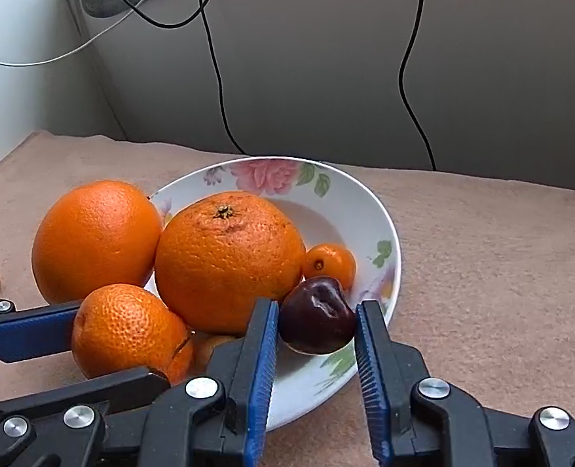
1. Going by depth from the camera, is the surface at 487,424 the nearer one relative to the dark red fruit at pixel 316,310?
yes
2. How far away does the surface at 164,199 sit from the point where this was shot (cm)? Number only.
25.9
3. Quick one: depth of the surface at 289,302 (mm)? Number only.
121
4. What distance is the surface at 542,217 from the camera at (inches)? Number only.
8.4
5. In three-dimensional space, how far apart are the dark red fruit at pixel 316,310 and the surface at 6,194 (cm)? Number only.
44.0
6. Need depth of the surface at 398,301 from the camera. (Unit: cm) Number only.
20.2
